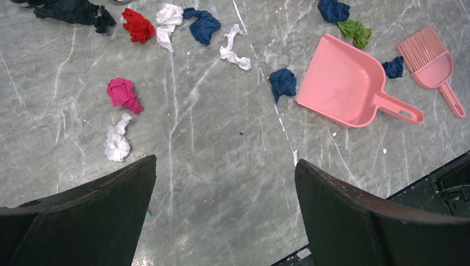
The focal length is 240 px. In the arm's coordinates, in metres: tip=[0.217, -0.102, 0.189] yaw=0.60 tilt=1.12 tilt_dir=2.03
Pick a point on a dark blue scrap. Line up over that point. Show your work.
Dark blue scrap: pixel (282, 80)
Spot straight below the gripper: (191, 174)
Error right in the image ≈ 0.130 m
Error up in the image ≈ 0.145 m
Image right, in the arm's axes = (cos(yaw), sin(yaw)) = (cos(0.60), sin(0.60)) = (0.825, 0.565)
Image up, in the arm's axes = (-sin(yaw), cos(yaw)) = (-0.565, 0.825)
Move = error right × image right + error up × image up = 0.130 × (0.825, 0.565) + 0.145 × (-0.565, 0.825) = (0.025, 0.193) m
Target = tip + move = (0.217, -0.102) + (0.025, 0.193) = (0.242, 0.091) m
Length of the move = √(0.025² + 0.193²) = 0.195 m
Lined up before the move (within 0.02 m)? 0.195 ≥ 0.02, so no
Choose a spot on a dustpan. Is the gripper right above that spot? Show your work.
Dustpan: pixel (341, 91)
Spot straight below the gripper: (191, 174)
Error right in the image ≈ 0.248 m
Error up in the image ≈ 0.147 m
Image right, in the arm's axes = (cos(yaw), sin(yaw)) = (cos(0.60), sin(0.60)) = (0.825, 0.565)
Image up, in the arm's axes = (-sin(yaw), cos(yaw)) = (-0.565, 0.825)
Move = error right × image right + error up × image up = 0.248 × (0.825, 0.565) + 0.147 × (-0.565, 0.825) = (0.122, 0.261) m
Target = tip + move = (0.217, -0.102) + (0.122, 0.261) = (0.339, 0.159) m
Length of the move = √(0.122² + 0.261²) = 0.288 m
Lined up (within 0.02 m)? 0.288 ≥ 0.02, so no
